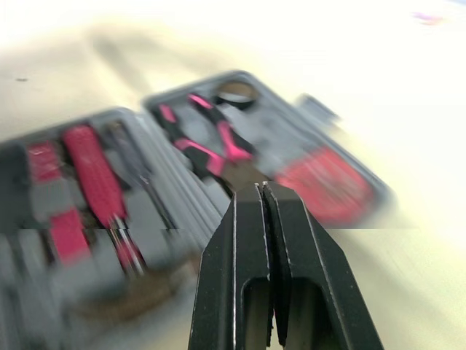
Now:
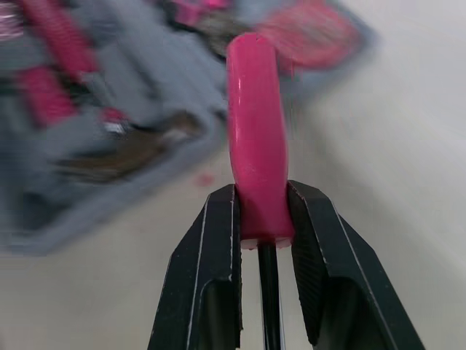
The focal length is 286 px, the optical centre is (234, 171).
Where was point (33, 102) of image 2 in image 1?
[59, 248]
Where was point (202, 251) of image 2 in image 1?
on the gripper
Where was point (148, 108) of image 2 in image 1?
[169, 259]
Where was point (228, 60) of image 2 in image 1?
hidden
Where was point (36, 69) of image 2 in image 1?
[68, 213]
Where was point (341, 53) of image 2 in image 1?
[360, 209]
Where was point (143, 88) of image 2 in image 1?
[166, 237]
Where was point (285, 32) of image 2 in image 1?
[304, 186]
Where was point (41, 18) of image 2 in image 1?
[82, 163]
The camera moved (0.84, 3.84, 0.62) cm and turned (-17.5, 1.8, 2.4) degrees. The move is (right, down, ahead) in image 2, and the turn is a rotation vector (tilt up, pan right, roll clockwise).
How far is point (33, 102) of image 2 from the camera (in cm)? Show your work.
Match in image 1: (59, 248)
Lens distortion: small
With the camera's turn undone = (59, 248) rotated by (17.5, -1.8, -2.4) degrees = (55, 167)
Shift in y = 167 − 102 = 65 px
Pixels from centre = 167 − 171 = -4 px
Depth = (focal length × move down − pixels from centre × move ahead) ÷ shift = (286 × 3.84 − (-4) × 0.62) ÷ 65 = (1098.24 − (-2.48)) ÷ 65 = 1100.72 ÷ 65 = 16.9 cm
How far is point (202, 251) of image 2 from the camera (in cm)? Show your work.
Match in image 1: it moves with the camera, so can't triangulate
Depth by eye ≈ 6.3 cm
